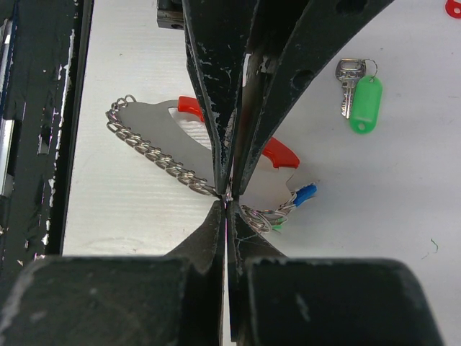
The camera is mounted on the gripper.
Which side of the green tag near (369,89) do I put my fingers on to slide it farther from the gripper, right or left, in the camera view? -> left
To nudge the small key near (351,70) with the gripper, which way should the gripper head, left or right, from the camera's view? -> right
